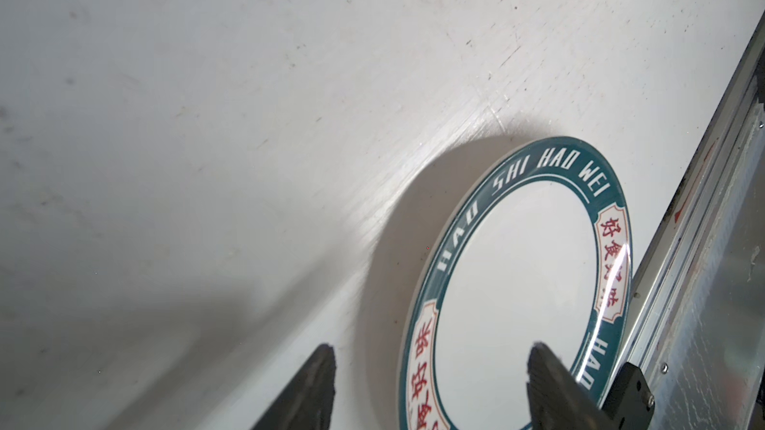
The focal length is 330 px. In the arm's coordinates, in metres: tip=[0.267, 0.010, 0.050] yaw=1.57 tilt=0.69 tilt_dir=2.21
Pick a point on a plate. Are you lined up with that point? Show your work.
Plate: at (528, 271)
Where the gripper would land if it went straight down: (369, 304)
Gap right in the picture ≈ 0.091 m
Gap up in the picture ≈ -0.006 m (as if seen from straight overhead; perspective puts the point's pixel above the landing spot)
Picture right, in the arm's axes = (cos(yaw), sin(yaw)) = (cos(1.57), sin(1.57)) = (0.001, 1.000)
Picture up, in the arm's axes = (-sin(yaw), cos(yaw)) = (-1.000, 0.001)
Move = gap right * picture right + gap up * picture up = 0.091 * (0.001, 1.000) + (-0.006) * (-1.000, 0.001) = (0.006, 0.091) m
Goal = tip + move = (0.267, 0.010) + (0.006, 0.091) = (0.273, 0.101) m
Distance to move = sqrt(0.006^2 + 0.091^2) = 0.091 m
Lined up (within 0.02 m)? 0.091 >= 0.02, so no
